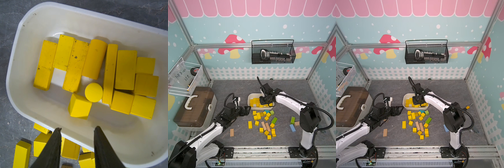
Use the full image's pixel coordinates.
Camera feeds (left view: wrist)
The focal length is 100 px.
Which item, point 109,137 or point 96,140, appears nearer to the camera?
point 96,140

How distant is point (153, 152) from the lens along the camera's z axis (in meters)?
0.139

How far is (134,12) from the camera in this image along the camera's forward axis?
18.0 cm

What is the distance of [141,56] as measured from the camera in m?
0.166

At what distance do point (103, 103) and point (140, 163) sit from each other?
3.58 inches

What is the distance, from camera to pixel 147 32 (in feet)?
0.407

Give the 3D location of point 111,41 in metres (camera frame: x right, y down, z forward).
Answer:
(0.046, -0.066, 0.163)

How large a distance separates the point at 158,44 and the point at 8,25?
29.6 cm

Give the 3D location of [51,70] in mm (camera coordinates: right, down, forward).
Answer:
(-64, -25, 186)

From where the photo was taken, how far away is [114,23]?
12.7 centimetres

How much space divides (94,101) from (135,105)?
0.063 m

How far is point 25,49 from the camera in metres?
0.160

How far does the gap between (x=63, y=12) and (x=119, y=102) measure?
154 millimetres

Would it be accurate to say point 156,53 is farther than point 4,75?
No

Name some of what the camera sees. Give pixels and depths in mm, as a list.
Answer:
- white tray (90, 21): 138 mm

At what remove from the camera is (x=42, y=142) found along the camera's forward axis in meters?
0.188

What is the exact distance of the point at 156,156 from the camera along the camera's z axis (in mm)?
133
